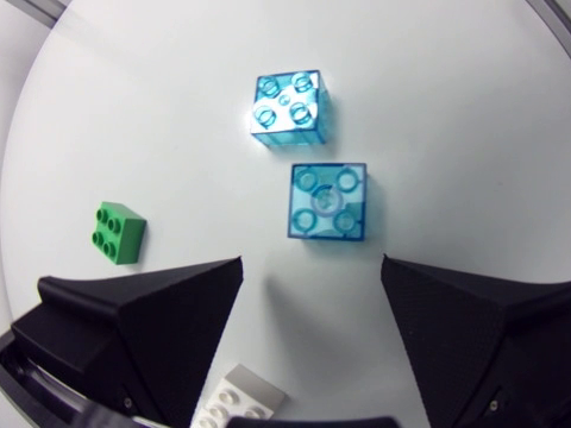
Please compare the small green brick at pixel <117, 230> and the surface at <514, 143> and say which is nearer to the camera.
It looks like the surface at <514, 143> is nearer.
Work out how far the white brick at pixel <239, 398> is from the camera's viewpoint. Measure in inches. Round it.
Approximately 4 in.
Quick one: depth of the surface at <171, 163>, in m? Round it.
Around 0.15 m.
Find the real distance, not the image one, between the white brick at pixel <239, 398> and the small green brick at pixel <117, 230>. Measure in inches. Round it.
About 5 in.
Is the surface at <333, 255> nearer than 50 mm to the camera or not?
nope
